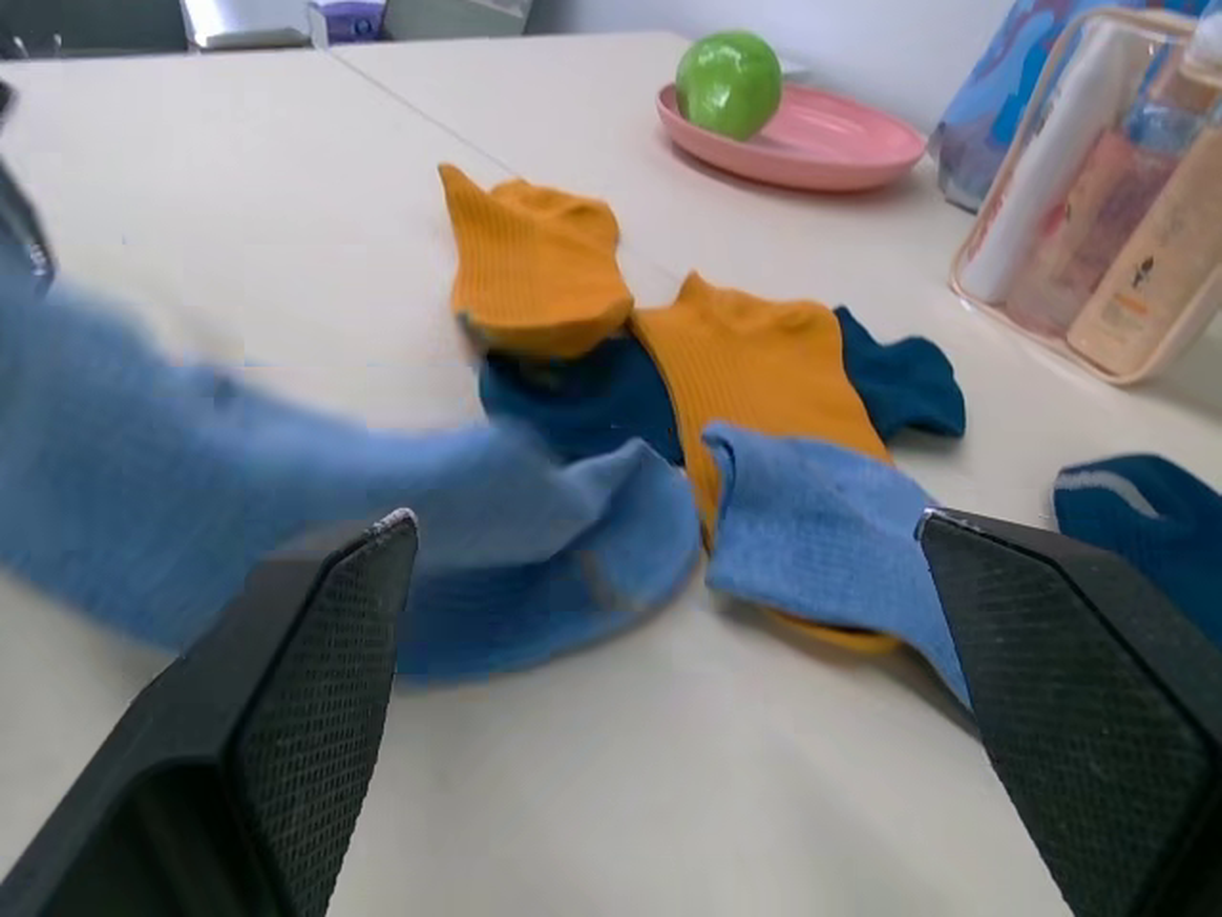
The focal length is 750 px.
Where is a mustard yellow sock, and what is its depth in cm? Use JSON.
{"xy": [541, 291], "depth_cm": 33.6}
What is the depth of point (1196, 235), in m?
0.32
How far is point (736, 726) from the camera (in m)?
0.19
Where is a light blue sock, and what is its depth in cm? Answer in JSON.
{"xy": [155, 476], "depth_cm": 13.7}
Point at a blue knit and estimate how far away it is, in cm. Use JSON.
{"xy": [816, 520], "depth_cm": 22.9}
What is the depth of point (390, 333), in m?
0.30
